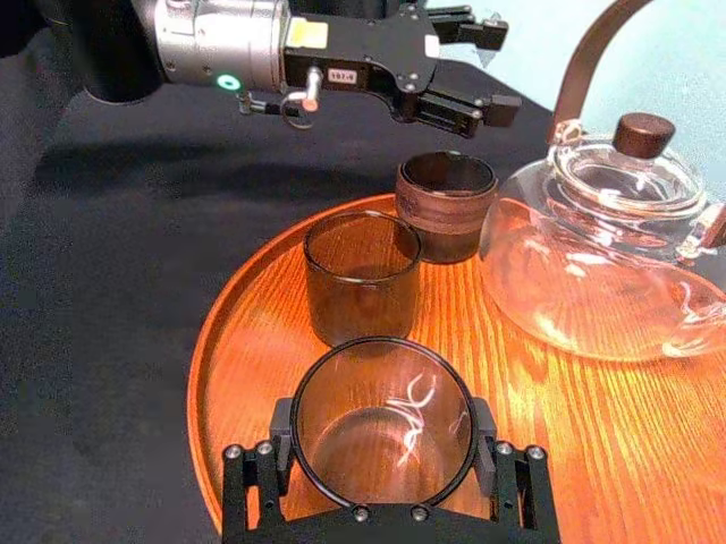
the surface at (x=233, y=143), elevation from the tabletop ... 0.0 cm
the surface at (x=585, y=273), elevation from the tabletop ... 6.0 cm
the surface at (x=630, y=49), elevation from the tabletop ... 9.2 cm
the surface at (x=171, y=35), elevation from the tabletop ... 14.6 cm
